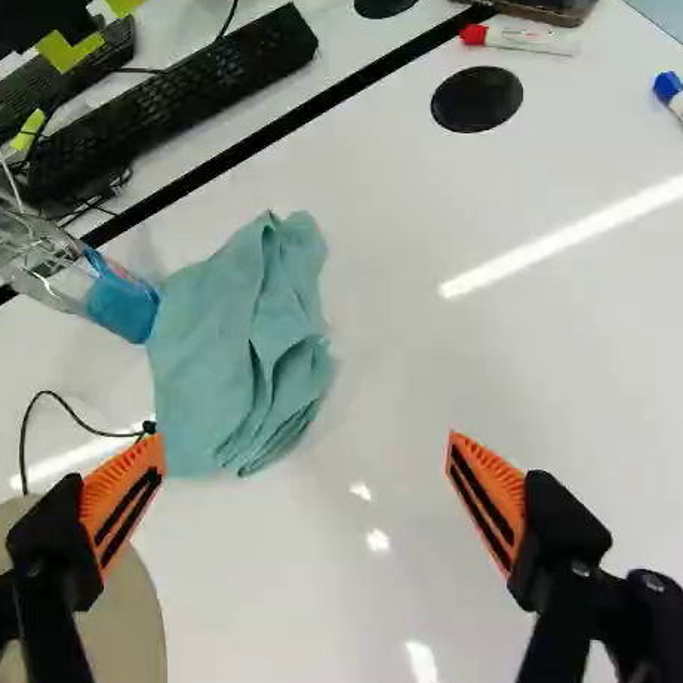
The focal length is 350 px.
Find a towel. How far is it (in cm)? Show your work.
Pixel: (245, 351)
Edge pixels: (232, 235), (247, 476)
Size in the image = sqrt((247 - 232)^2 + (476 - 235)^2) = 241 px
True size ≈ 24.3 cm
Distance from the camera = focal length * true size / size in the image = 350 * 24.3 / 241 = 35.3 cm
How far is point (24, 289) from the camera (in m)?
0.295
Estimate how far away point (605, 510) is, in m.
0.248
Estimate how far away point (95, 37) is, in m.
0.442
